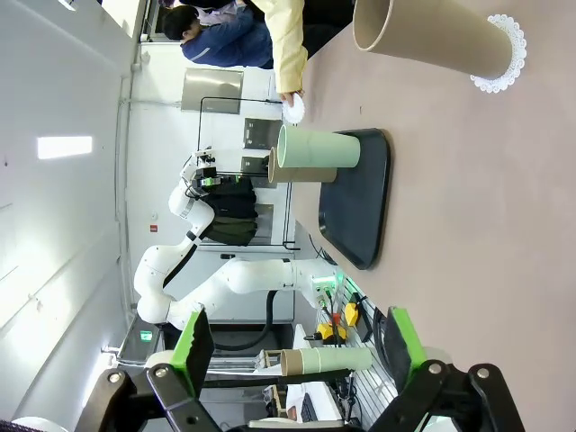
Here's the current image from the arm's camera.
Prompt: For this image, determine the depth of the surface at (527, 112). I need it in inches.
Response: about 9.7 inches

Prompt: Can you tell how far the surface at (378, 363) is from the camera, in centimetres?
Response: about 81.0 centimetres

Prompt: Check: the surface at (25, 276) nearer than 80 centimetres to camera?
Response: no

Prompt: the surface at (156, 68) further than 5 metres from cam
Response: no

